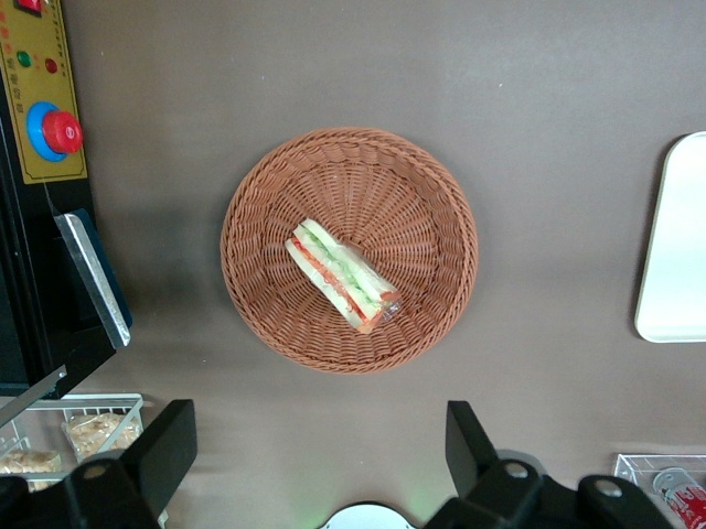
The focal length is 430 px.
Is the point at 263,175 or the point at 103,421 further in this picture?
the point at 103,421

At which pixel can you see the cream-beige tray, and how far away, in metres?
[675,254], 0.528 metres

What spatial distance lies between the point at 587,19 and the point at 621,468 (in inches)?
23.90

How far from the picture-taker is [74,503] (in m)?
0.095

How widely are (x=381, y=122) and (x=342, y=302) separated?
0.212m

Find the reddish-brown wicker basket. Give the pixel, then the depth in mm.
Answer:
[436, 198], 486 mm

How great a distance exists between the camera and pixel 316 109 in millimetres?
490

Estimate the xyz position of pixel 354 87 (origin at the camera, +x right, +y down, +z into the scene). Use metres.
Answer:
(-0.001, -0.206, 0.481)

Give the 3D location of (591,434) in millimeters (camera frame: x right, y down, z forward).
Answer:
(343, 239, 618)

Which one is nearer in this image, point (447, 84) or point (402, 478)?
point (447, 84)

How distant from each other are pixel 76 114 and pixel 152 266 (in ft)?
0.634

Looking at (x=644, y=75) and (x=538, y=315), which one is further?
(x=538, y=315)

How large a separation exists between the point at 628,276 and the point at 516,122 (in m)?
0.246

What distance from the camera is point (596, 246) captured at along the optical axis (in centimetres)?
53.2

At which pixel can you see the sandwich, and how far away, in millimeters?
(342, 276), 457 millimeters

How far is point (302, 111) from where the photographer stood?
49.1cm

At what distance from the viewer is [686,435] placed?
2.016ft

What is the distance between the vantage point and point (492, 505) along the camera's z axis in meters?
0.092

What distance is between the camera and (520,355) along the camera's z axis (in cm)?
58.1

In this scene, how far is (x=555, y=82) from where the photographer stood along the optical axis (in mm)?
474
